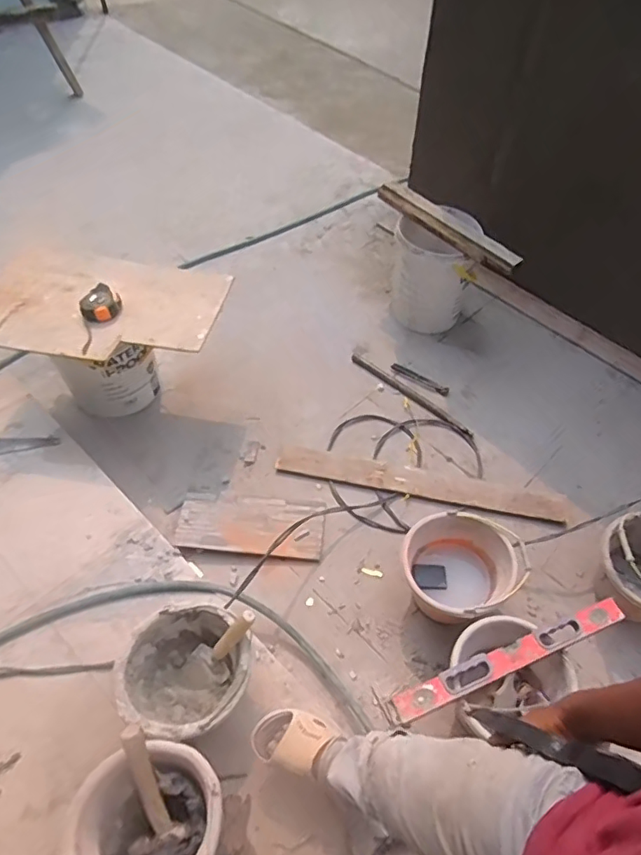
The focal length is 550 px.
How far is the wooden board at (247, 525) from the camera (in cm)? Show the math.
Edges: (177, 519), (324, 534)
Real span ≈ 40.9 cm
Span in pixels = √((324 − 177)² + (534 − 519)²) = 148 px
Depth = focal length × real span ÷ span in pixels = 550 × 40.9 ÷ 148 = 152.0 cm
